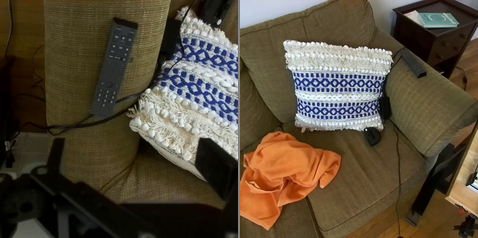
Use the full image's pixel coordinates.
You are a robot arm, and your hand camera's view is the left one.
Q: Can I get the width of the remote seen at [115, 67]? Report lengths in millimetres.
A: Around 45 millimetres across.
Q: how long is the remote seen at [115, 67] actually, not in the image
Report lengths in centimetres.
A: 17.9 centimetres, roughly.
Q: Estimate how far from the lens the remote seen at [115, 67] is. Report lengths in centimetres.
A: It's 43.7 centimetres away.
